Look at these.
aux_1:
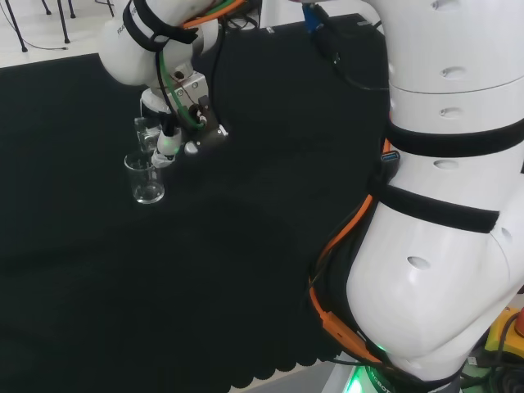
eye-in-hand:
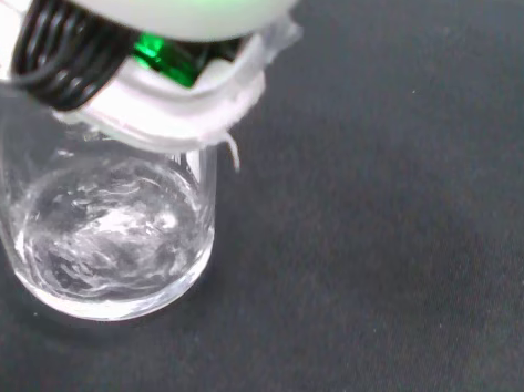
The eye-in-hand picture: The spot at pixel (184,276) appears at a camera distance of 8.2 in.
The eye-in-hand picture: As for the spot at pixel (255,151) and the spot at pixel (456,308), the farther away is the spot at pixel (255,151).
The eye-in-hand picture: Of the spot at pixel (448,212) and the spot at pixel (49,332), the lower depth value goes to the spot at pixel (49,332).
